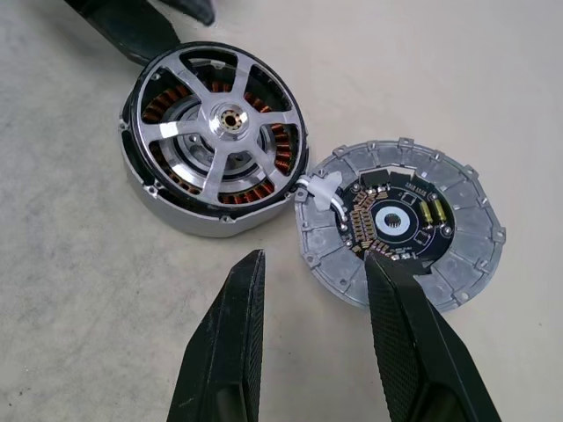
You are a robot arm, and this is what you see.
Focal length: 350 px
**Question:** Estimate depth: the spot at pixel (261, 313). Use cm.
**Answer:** About 8.9 cm.

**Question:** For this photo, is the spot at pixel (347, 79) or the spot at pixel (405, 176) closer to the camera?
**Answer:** The spot at pixel (405, 176).

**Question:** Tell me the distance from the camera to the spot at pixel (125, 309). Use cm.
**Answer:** About 15.1 cm.

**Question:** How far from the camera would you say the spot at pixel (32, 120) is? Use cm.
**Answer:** About 16.6 cm.

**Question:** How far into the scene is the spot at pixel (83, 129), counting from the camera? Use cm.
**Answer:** About 17.3 cm.

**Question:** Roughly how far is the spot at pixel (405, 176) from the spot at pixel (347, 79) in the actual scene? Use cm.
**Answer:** About 10.8 cm.

